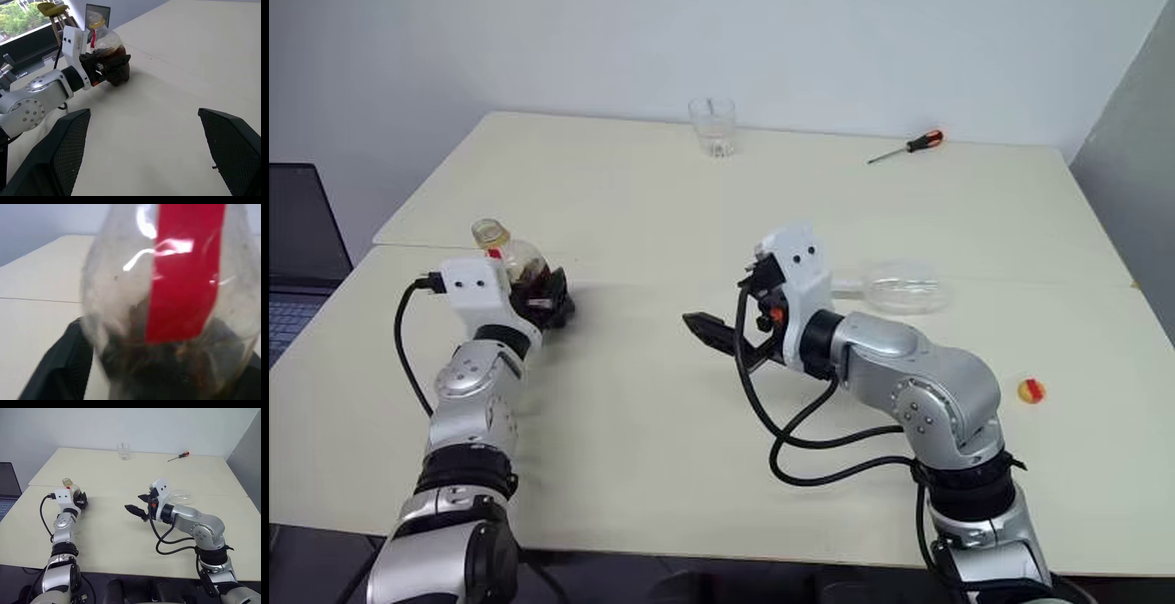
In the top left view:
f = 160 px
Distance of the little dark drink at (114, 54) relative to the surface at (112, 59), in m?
about 0.01 meters

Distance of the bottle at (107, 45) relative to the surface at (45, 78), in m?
about 0.13 meters

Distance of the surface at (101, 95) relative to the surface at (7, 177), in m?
about 0.23 meters

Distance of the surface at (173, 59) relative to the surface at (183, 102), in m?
about 0.15 meters

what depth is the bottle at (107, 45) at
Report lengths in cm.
about 32 centimeters

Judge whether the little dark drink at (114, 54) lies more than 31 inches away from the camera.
nope

